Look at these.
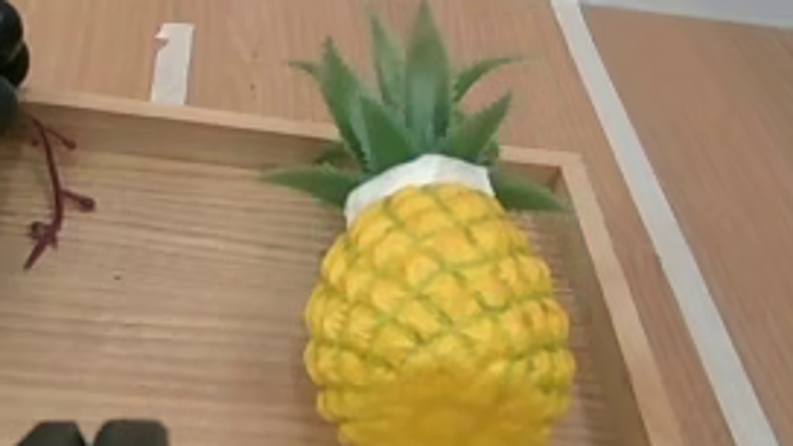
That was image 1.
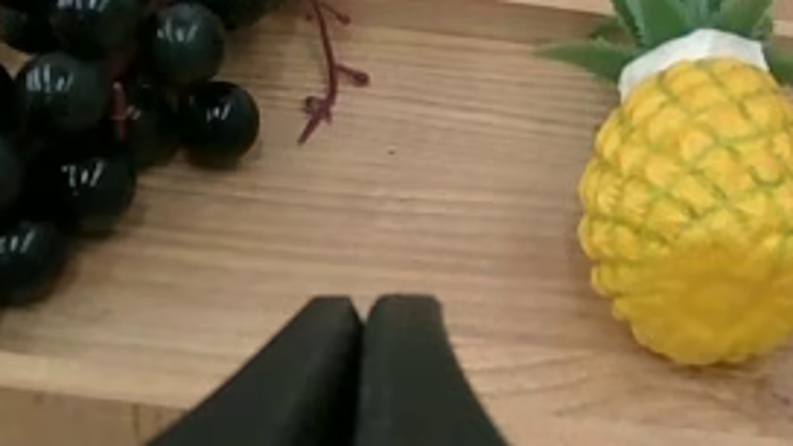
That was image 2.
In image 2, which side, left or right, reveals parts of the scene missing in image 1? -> Left.
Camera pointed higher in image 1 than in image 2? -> Yes.
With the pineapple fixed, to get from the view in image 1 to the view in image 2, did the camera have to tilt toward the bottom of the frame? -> Yes.
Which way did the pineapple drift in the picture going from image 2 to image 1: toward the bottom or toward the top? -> Toward the bottom.
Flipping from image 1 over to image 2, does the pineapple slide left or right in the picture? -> Right.
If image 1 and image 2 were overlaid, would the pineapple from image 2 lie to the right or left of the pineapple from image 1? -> Right.
